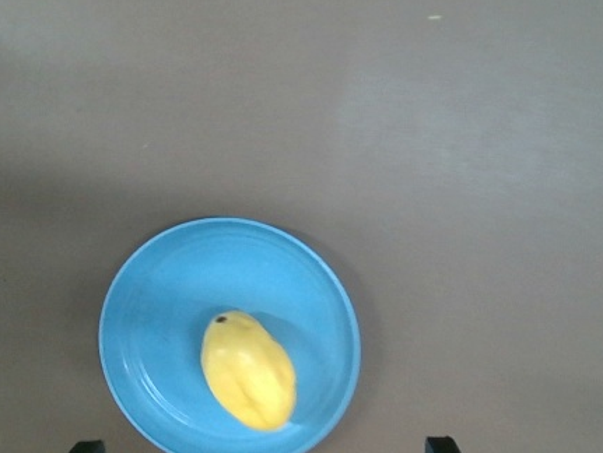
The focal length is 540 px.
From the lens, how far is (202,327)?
16.55 inches

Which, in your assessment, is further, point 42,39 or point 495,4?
point 42,39

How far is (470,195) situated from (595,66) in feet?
0.394

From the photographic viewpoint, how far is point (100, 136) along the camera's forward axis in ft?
1.362

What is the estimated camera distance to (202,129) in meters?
0.407

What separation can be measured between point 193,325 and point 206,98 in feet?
0.567

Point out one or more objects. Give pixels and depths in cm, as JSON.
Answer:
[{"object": "potato", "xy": [249, 371], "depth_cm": 36.7}, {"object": "plate", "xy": [153, 336], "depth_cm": 42.4}]

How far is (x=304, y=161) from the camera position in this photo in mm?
402

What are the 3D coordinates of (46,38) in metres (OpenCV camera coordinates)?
(-0.191, -0.141, 0.411)

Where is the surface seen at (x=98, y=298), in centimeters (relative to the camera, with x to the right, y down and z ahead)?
(-16.2, 5.8, 43.0)

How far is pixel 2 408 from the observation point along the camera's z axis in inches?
17.68

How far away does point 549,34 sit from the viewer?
37.7 cm

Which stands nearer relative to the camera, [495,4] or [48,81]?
[495,4]

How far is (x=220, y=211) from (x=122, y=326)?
0.118m

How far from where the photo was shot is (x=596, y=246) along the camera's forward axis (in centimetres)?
38.9

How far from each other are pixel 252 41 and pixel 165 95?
7.6 centimetres

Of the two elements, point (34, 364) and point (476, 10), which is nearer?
point (476, 10)

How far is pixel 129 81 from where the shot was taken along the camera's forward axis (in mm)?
408
